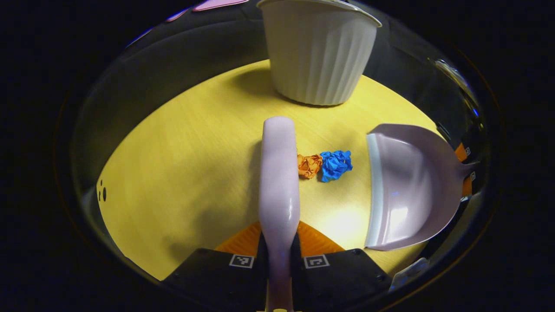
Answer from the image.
Between the blue paper wad at 336,164 and the broom at 279,173, the lens is nearest to the broom.
The camera sees the spot at 204,148 at a depth of 0.202m.
The distance between the camera and the orange paper wad at 308,166 comes out to 0.162m.
